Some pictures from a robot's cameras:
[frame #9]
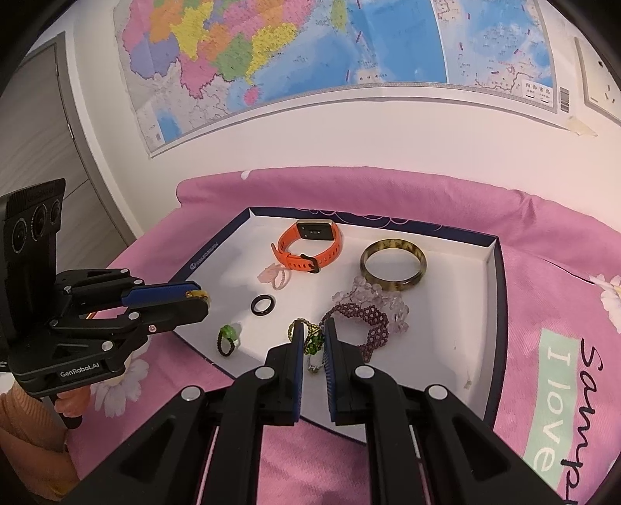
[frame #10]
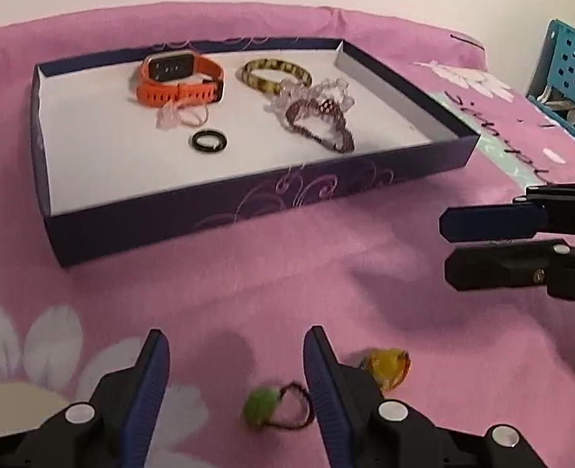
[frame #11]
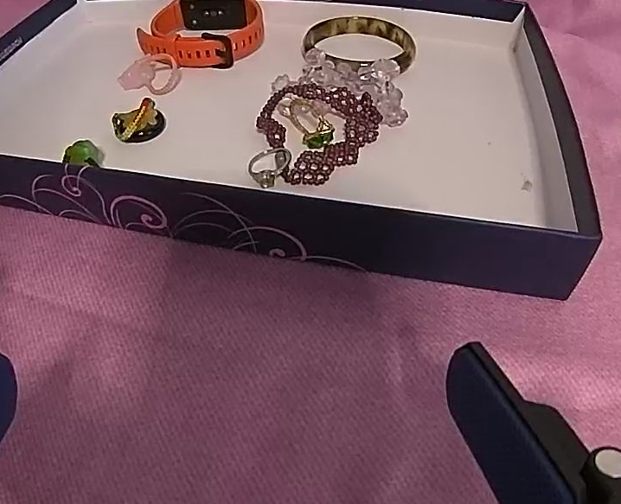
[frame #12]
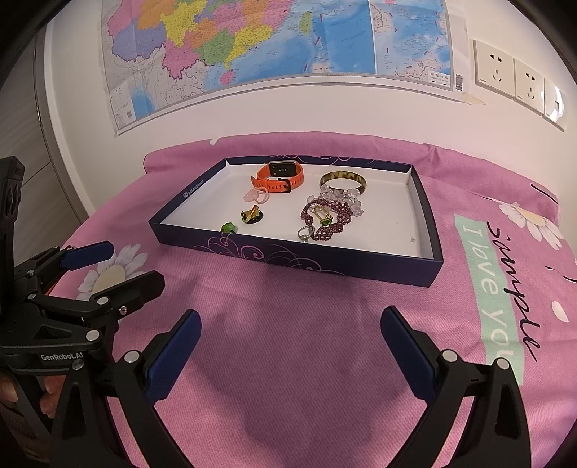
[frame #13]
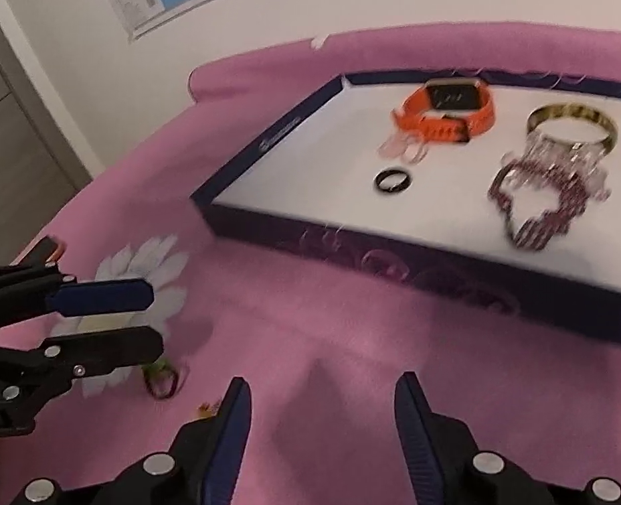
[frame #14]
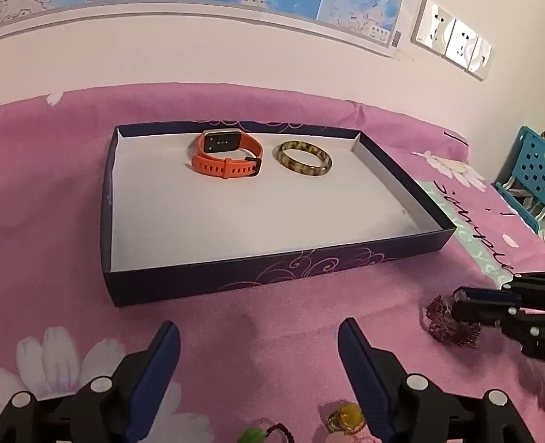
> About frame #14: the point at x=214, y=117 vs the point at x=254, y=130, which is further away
the point at x=214, y=117
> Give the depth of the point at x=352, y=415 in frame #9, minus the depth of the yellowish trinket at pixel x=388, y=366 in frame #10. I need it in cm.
-8.3 cm
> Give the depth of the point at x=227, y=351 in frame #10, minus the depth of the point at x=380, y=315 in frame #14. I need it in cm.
-4.7 cm
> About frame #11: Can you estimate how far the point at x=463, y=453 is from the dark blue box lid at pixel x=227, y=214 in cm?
~10.5 cm
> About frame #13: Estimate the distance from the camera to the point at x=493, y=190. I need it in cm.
~20.0 cm
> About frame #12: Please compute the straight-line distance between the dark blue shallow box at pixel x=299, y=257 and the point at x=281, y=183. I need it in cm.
~13.4 cm
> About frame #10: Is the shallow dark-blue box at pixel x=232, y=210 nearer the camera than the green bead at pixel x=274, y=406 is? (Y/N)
N
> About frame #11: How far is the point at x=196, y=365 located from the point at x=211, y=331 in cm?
~1.3 cm
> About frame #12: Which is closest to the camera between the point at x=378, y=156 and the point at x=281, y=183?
the point at x=281, y=183
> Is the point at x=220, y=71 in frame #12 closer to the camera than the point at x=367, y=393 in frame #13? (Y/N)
N
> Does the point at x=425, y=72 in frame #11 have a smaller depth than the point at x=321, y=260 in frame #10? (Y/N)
N
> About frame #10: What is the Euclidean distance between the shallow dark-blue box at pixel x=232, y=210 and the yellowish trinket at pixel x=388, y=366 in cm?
~10.2 cm
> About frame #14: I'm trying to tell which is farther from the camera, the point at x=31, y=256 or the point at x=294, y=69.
the point at x=294, y=69
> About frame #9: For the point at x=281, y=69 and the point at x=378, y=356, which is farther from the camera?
the point at x=281, y=69
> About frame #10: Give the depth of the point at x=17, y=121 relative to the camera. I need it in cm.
~22.9 cm
